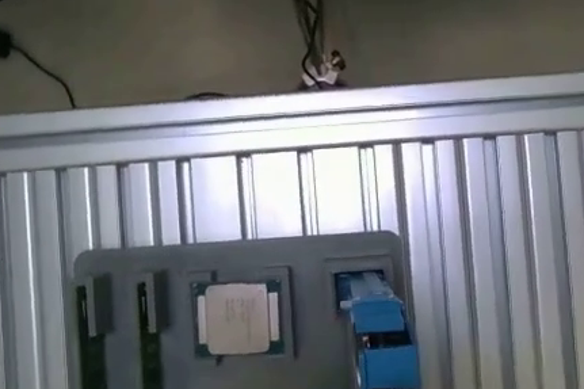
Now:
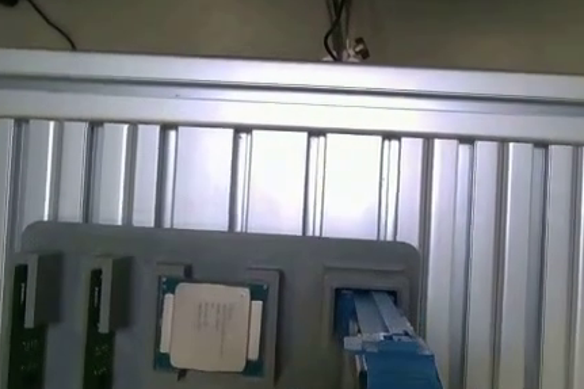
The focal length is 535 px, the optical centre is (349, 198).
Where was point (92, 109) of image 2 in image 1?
[117, 153]
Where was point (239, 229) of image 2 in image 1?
[250, 237]
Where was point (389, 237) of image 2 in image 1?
[374, 228]
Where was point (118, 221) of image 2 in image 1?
[151, 242]
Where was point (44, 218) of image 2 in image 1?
[89, 248]
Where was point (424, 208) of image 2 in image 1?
[400, 200]
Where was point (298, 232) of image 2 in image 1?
[299, 233]
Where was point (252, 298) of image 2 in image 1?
[269, 291]
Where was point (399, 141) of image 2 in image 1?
[372, 149]
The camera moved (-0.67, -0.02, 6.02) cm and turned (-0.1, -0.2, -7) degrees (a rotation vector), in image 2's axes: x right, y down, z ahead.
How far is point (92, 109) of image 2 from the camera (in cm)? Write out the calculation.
Match in image 1: (117, 153)
Lens distortion: small
Corrected for the turn = (117, 153) rotated by (0.1, 0.2, 7) degrees = (126, 124)
Shift in x = 126 - 92 = 34 px
Pixels from centre = 126 - 349 = -223 px
Depth = (focal length * move right - pixels from centre * move ahead) / shift = (535 * (-0.67) - (-223) * 6.02) / 34 = (-358.45 - (-1342.46)) / 34 = 984.01 / 34 = 28.9 cm
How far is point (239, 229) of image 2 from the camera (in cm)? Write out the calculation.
Match in image 1: (250, 237)
Lens distortion: small
Corrected for the turn = (250, 237) rotated by (0.1, 0.2, 7) degrees = (248, 224)
Shift in x = 248 - 239 = 9 px, too small to triangulate
Estimated depth ~ 28.2 cm
